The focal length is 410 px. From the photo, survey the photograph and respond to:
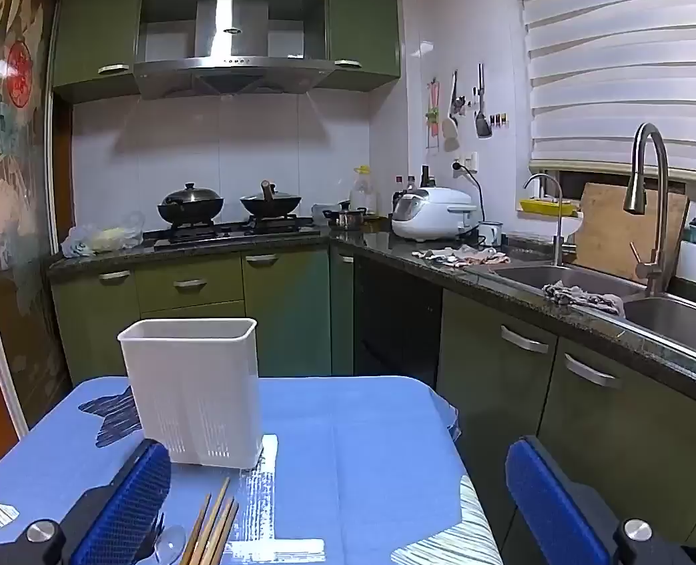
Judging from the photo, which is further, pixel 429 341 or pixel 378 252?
pixel 378 252

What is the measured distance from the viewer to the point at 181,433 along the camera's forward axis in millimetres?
402

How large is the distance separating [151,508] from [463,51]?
2036 millimetres

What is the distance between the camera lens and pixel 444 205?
156.9cm

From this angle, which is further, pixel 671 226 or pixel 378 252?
pixel 378 252

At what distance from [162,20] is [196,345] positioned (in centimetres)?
229.3

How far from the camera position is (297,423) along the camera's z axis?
0.510 meters

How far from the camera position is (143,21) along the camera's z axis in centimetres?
170.6

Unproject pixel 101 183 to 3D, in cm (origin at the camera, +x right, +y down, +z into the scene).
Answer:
(-132.6, -57.7, 191.1)

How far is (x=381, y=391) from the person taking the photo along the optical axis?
597mm

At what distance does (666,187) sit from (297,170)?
1.917 m

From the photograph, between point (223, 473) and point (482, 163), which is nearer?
point (223, 473)

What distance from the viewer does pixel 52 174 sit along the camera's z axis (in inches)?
61.14

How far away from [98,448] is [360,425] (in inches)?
13.75

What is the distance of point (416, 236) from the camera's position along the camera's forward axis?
1.595m

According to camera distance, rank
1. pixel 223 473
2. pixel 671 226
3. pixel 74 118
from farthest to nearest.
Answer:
pixel 74 118 → pixel 671 226 → pixel 223 473

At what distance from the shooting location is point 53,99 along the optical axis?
1460mm

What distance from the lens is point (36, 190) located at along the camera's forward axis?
1.388 meters

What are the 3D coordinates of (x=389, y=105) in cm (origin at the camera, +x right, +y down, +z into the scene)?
(23.6, -100.3, 216.6)

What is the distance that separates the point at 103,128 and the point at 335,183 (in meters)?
1.396

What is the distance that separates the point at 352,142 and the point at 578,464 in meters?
2.169

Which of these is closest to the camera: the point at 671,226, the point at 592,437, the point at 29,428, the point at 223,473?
the point at 223,473

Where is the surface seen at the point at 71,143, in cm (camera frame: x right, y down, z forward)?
(-149.2, -81.7, 178.9)
